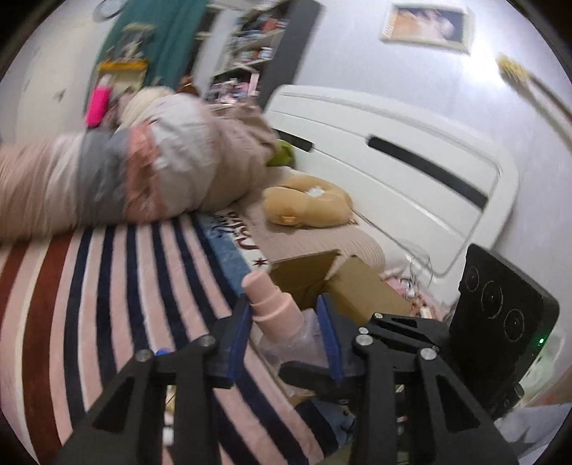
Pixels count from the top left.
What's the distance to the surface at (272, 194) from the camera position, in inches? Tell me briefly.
That's 24.4 inches.
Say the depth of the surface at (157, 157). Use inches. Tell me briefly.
Its depth is about 17.9 inches.
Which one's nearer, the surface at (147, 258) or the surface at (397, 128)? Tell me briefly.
The surface at (147, 258).
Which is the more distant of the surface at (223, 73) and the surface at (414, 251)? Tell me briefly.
It would be the surface at (223, 73).
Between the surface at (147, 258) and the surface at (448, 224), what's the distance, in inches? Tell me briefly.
About 34.0 inches.
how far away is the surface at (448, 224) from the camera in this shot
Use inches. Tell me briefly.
I'd say 22.3 inches.
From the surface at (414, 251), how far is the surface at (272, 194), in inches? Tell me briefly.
Best guess: 20.1 inches.
